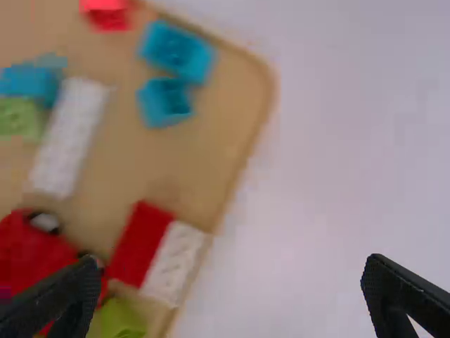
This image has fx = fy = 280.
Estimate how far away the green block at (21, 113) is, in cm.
21.8
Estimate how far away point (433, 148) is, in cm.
26.7
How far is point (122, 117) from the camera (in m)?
0.24
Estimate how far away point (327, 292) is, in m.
0.25
